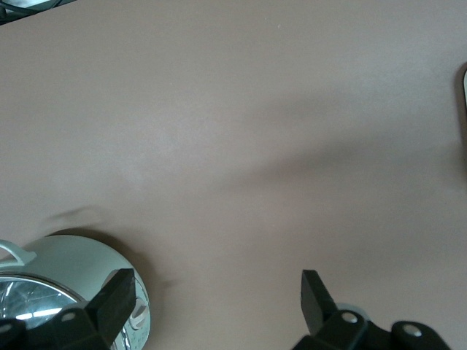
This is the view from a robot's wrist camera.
Operator: Which vertical edge of the picture, left or right, is furthest from the metal lid near 31,300?
Robot: Right.
Operator: Would a rightward sideways sweep of the gripper, in the camera's view, be the direction that could clip the rice cooker near 57,271?
Robot: No.
